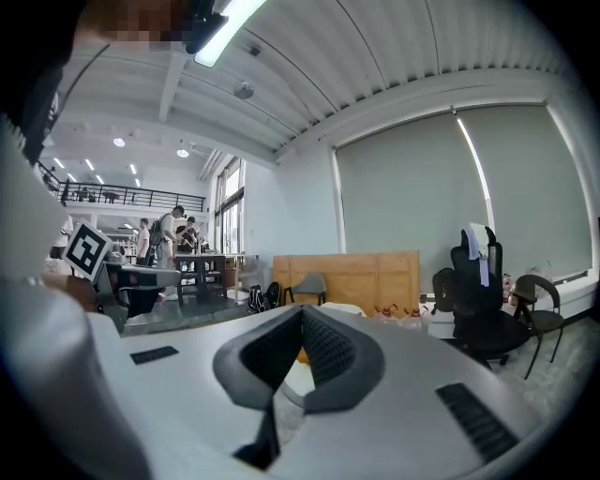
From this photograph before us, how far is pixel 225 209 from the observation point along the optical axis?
5.271 m

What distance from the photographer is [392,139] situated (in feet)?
4.558

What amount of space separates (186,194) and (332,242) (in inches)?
299.59

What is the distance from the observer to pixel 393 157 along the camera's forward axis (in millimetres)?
1407

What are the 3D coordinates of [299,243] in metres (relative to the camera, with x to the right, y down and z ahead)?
(-0.010, 0.096, 2.118)

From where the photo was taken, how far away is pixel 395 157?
1392 millimetres

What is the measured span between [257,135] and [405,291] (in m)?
2.913

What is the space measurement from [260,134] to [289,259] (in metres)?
2.081

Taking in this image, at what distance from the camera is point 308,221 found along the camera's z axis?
201.7cm

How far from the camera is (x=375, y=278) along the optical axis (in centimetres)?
132.3

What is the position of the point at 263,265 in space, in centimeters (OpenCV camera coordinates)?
(-70.6, 56.4, 268.0)

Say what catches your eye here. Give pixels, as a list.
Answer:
- orange pillow [304,358]

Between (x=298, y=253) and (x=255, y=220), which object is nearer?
(x=298, y=253)

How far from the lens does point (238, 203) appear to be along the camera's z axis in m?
4.461

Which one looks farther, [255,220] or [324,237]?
[255,220]

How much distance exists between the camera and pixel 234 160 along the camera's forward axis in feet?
17.213

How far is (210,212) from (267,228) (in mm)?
5011

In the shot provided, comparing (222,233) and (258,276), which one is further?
(222,233)
